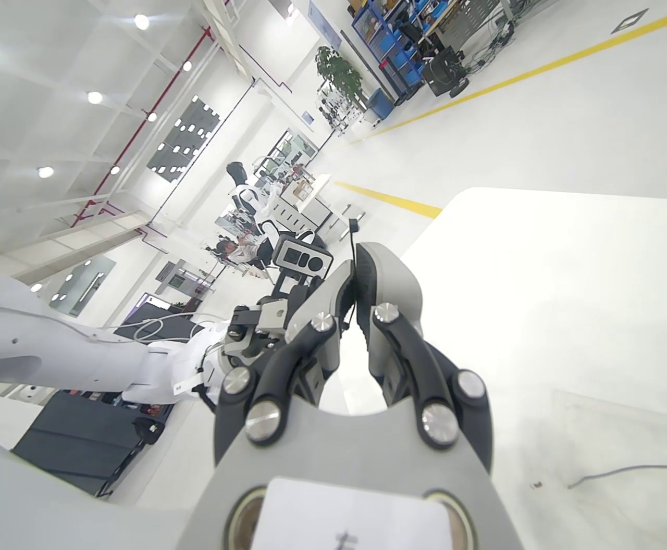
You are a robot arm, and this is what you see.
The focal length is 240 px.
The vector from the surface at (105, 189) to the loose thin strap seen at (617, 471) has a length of 9.66 meters.
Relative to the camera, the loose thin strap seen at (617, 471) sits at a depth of 0.22 meters.
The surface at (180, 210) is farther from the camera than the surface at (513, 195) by 6.16 meters.
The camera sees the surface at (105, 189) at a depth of 6.41 meters.
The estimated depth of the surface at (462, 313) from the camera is 0.43 meters.
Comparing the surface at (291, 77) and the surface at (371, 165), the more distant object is the surface at (291, 77).
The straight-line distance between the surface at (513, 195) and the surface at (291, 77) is 8.13 meters.
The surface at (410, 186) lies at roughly 2.47 meters from the camera.
